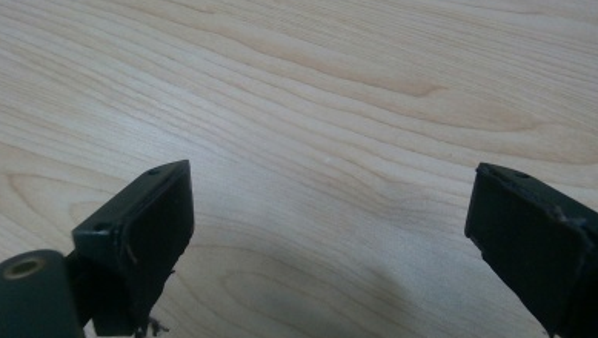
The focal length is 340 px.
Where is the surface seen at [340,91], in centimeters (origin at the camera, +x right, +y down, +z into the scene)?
(2.1, -3.9, 16.7)

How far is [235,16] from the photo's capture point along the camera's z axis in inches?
7.56

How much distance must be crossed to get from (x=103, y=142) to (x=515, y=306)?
0.17m

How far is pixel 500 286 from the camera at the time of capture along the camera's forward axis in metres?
0.12

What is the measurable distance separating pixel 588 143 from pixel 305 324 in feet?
0.52

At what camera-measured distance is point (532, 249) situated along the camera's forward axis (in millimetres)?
73

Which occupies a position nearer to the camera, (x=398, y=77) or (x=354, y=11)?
(x=398, y=77)

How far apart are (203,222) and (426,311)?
8.7 cm

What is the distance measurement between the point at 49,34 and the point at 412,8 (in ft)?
0.68

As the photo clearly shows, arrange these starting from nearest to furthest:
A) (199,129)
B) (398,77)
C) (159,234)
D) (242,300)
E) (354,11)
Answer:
(159,234) < (242,300) < (199,129) < (398,77) < (354,11)

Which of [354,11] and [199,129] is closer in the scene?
[199,129]

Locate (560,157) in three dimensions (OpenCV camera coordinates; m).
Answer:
(0.122, -0.005, 0.155)

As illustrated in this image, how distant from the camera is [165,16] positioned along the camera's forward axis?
0.618ft

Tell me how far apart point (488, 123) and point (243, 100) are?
0.12m

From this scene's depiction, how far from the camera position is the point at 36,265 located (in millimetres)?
59

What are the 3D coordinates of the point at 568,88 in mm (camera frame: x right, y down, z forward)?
(145, -44, 180)

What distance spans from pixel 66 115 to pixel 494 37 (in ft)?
0.76

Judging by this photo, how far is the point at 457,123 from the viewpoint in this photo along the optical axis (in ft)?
0.53

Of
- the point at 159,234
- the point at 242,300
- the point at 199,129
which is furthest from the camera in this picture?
the point at 199,129

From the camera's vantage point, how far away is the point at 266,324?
111 millimetres

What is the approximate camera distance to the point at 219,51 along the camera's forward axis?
0.18 meters

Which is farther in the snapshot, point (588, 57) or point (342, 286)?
point (588, 57)

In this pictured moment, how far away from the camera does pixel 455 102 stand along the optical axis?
169 mm
